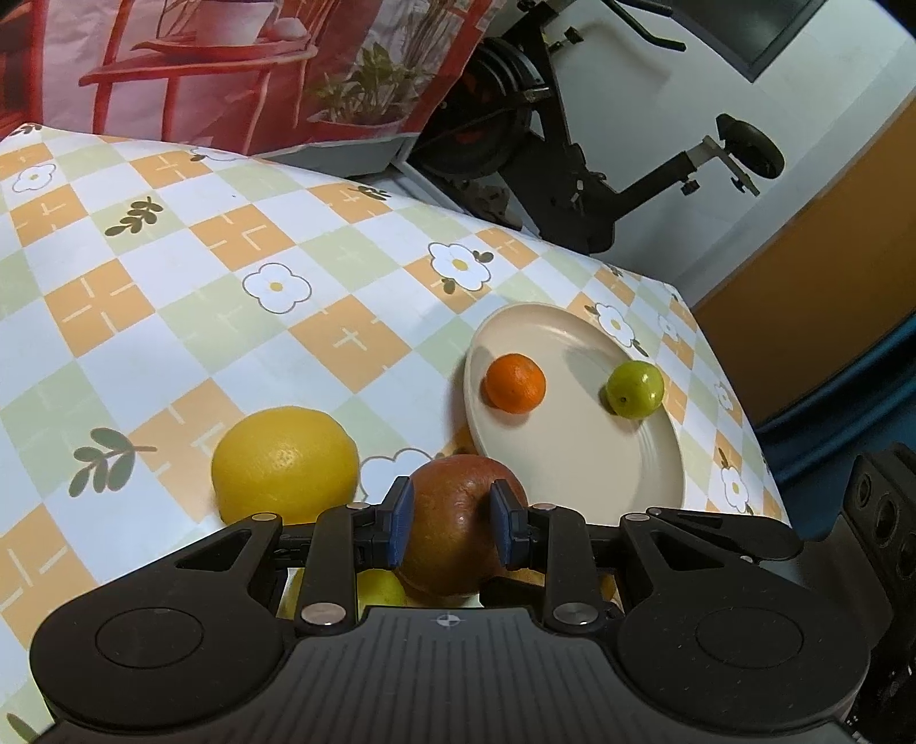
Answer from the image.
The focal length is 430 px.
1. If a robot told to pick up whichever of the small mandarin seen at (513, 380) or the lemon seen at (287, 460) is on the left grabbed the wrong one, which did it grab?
The small mandarin.
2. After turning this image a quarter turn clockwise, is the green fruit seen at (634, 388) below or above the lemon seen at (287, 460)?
Below.
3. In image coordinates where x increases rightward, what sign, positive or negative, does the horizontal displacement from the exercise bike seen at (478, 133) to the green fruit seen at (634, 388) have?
Positive.
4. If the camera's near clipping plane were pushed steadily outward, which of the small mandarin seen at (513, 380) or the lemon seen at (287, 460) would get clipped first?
The lemon.
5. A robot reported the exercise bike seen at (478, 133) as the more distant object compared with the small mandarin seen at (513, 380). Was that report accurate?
Yes.
